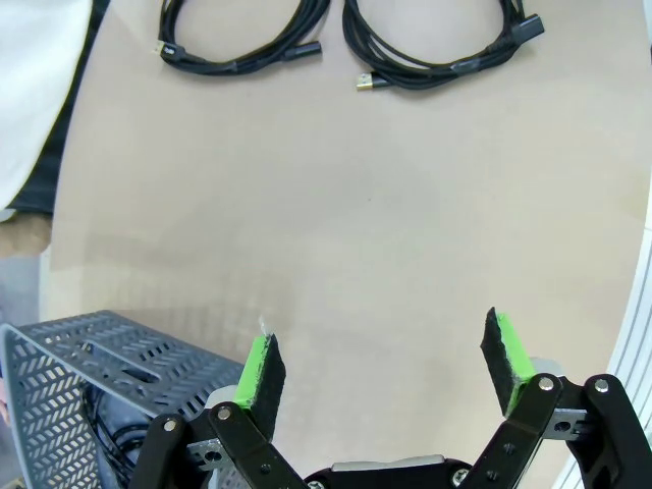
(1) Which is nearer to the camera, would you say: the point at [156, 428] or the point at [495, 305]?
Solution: Going with the point at [156, 428].
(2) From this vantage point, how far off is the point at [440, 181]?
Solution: Roughly 27.6 centimetres.
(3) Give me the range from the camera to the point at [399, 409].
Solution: The point at [399, 409] sits about 29.3 centimetres away.
